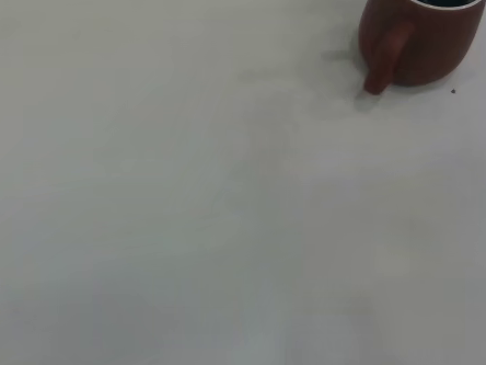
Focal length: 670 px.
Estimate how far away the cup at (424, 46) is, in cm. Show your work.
Physical size ≈ 9.1 cm
Opposite edges: (358, 46), (470, 46)
Size in pixels = 470 - 358 = 112 px
Distance = focal length × physical size / size in pixels = 670 × 9.1 / 112 = 54.4 cm
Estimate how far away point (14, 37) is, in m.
0.636
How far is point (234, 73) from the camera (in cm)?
61.2
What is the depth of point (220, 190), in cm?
55.9
